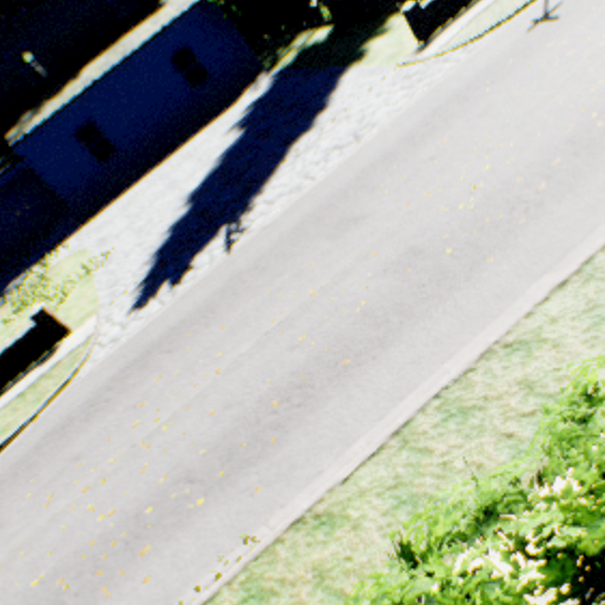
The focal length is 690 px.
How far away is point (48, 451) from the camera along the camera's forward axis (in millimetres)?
13499

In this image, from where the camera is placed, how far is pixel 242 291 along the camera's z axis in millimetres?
13513

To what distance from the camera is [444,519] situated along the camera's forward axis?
350cm

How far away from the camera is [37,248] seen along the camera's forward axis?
33.0m

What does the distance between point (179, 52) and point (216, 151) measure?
348 inches

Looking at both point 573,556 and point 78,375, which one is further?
point 78,375

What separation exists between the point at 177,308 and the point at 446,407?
9108 millimetres

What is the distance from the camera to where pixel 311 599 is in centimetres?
608

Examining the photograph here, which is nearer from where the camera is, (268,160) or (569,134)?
(569,134)

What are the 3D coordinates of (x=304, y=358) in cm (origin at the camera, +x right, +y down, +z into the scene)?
(8, 83, 996)

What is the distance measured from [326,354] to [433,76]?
30.4 ft

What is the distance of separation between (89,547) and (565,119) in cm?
930

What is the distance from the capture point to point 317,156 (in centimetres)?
1708

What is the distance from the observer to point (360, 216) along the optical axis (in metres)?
12.7

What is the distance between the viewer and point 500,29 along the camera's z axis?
1605 centimetres

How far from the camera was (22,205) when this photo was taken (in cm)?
3662

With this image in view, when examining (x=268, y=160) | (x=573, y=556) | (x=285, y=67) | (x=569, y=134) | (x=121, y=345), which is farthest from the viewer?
(x=285, y=67)

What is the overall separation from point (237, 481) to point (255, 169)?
12.9 m

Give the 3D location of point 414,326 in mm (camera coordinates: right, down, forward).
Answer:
(1457, 320, 8767)

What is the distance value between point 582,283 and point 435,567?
4630 mm

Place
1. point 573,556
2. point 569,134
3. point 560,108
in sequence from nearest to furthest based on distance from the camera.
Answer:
point 573,556 < point 569,134 < point 560,108

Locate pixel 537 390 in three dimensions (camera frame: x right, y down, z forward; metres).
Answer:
(2.23, 0.84, 6.24)

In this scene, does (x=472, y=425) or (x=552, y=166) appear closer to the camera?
(x=472, y=425)
